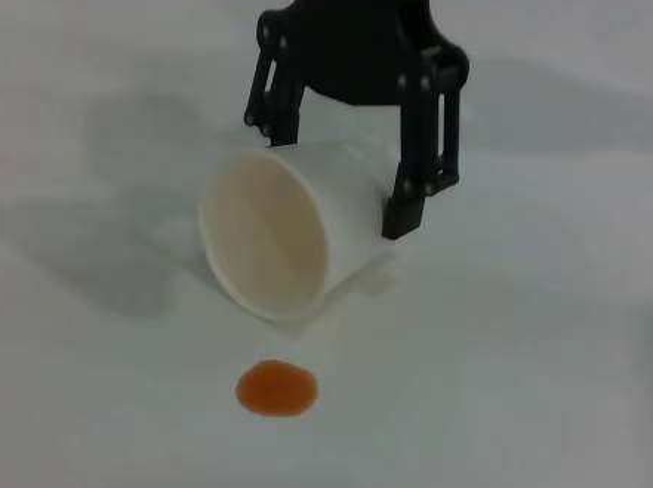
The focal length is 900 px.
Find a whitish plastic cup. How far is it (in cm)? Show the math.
Position in the image: (285, 234)
Endpoints: (200, 232), (381, 232)
Size in pixels = 381 - 200 = 181 px
True size ≈ 7.8 cm
Depth = focal length * true size / size in pixels = 900 * 7.8 / 181 = 38.8 cm
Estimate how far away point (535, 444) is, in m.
0.341
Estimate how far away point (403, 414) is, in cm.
34.7
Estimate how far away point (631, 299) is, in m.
0.416
